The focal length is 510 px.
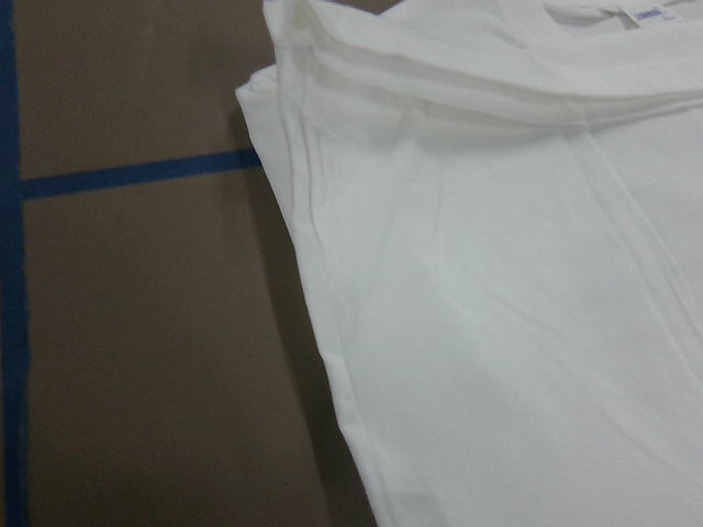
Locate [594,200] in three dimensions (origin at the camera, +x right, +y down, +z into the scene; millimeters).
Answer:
(119, -32, 250)

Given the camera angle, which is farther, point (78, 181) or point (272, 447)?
point (78, 181)

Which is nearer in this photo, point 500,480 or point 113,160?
point 500,480

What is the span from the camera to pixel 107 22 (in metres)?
0.250

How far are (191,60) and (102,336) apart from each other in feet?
0.455

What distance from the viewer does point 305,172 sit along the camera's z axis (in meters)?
0.226

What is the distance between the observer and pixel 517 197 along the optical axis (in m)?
0.245

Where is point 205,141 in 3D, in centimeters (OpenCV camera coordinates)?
(-6.7, -5.8, 23.5)

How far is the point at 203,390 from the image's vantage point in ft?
0.642

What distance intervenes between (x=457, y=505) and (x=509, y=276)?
9.8cm

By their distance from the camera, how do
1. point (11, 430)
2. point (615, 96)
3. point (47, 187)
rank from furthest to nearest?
1. point (615, 96)
2. point (47, 187)
3. point (11, 430)

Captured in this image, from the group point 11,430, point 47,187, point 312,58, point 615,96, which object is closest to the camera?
point 11,430

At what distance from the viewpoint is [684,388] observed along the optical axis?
0.728 feet

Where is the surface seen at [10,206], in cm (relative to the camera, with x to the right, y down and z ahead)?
(-14.1, -2.5, 21.0)

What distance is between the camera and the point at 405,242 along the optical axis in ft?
0.734

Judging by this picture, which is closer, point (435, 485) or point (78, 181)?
point (435, 485)

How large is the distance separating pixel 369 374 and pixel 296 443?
0.038 metres

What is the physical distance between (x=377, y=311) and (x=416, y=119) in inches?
3.86

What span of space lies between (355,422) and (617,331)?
125 millimetres

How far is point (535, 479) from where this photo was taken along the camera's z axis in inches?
7.86

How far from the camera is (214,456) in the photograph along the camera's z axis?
0.617 feet

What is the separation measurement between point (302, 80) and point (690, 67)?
0.752 ft

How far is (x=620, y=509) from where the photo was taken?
0.201m
